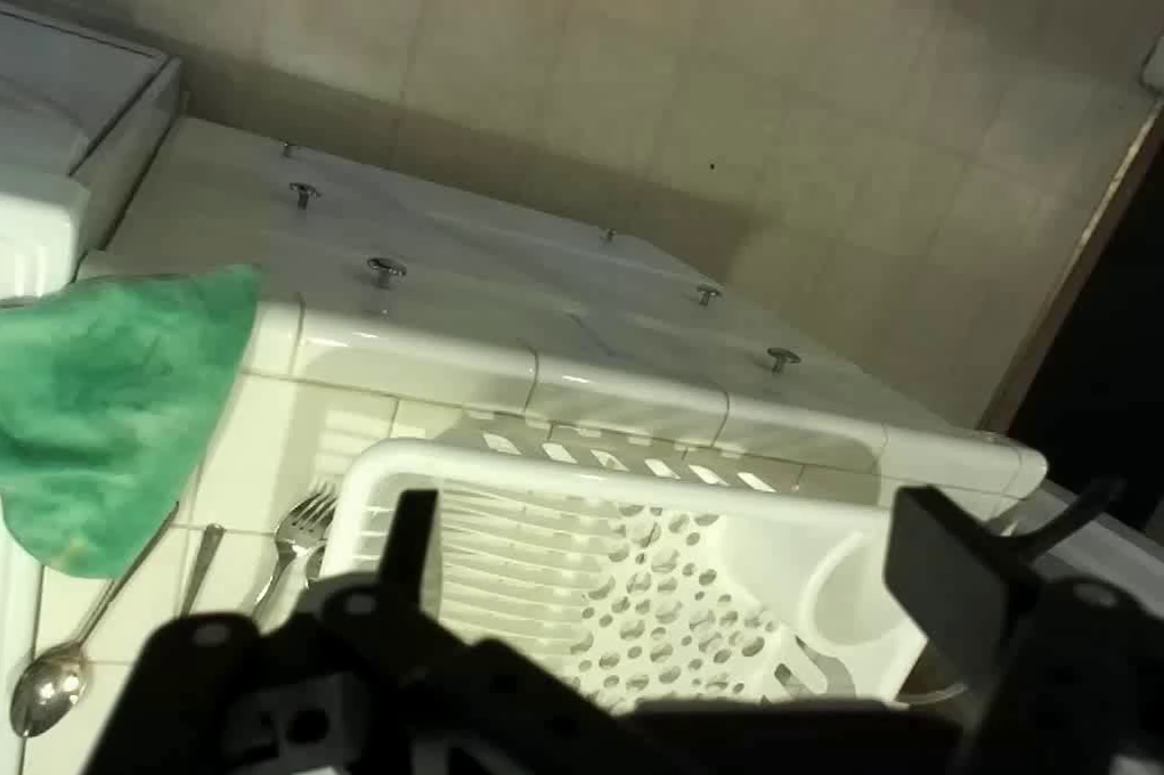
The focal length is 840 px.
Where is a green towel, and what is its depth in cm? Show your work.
Position in the image: (104, 366)
Opposite edges: (111, 279), (138, 552)
Size in the image = sqrt((138 - 111)^2 + (552 - 279)^2) = 274 px
Actual size: about 16.7 cm
Distance from the camera = focal length * actual size / size in the image = 840 * 16.7 / 274 = 51.2 cm
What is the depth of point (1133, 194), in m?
1.85
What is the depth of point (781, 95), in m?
1.53
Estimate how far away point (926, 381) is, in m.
1.94
